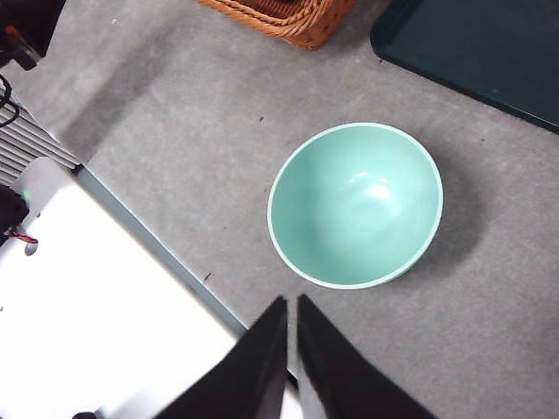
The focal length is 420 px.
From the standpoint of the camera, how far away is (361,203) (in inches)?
13.16

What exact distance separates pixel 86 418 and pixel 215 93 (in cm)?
32.2

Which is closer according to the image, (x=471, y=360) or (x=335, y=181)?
(x=471, y=360)

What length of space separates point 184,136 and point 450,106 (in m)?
0.257

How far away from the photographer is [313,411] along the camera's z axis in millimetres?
94

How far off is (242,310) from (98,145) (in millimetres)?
270

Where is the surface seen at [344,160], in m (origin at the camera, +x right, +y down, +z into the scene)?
(0.050, -0.038, 0.328)

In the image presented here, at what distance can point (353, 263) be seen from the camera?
310 millimetres

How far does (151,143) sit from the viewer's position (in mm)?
456

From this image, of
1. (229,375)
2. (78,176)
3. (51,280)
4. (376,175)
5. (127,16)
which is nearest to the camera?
(229,375)

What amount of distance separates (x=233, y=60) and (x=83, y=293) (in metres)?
0.280

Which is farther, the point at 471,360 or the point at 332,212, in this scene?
the point at 332,212

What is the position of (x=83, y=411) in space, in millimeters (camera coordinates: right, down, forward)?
(-168, 174, 372)

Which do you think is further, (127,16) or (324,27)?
(127,16)

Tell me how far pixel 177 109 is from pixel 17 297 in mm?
257

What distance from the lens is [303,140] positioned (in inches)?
15.11

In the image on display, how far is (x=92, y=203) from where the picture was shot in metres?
0.459

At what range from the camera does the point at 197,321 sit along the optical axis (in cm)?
36.1

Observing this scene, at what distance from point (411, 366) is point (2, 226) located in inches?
17.12

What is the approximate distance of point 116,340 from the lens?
15.17 inches

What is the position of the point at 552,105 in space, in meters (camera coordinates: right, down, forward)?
(0.198, -0.076, 0.305)

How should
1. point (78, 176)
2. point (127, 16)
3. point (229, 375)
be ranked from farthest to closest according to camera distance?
point (127, 16) > point (78, 176) > point (229, 375)

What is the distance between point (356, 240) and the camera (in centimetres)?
32.5
